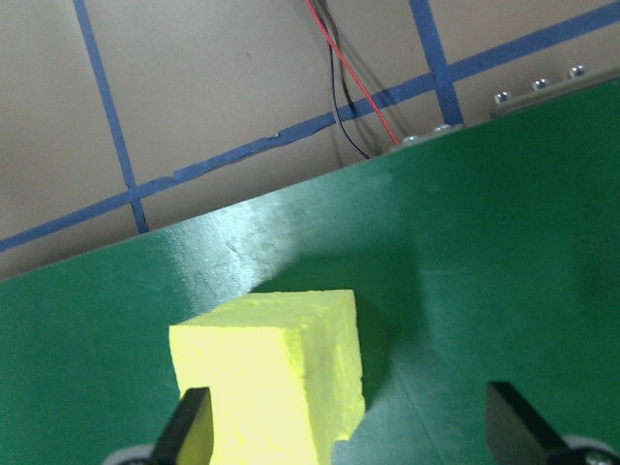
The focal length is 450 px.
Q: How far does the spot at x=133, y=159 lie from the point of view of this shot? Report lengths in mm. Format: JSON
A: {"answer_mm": 339}
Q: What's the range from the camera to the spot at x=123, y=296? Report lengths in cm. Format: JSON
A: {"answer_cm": 26.3}
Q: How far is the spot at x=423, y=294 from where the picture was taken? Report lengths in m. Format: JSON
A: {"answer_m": 0.199}
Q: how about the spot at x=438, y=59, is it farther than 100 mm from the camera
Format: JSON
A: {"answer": true}
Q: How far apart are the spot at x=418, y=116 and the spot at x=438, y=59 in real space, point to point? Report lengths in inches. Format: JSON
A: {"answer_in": 1.3}
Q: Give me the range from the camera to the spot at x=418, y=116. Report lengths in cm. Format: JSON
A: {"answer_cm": 26.0}
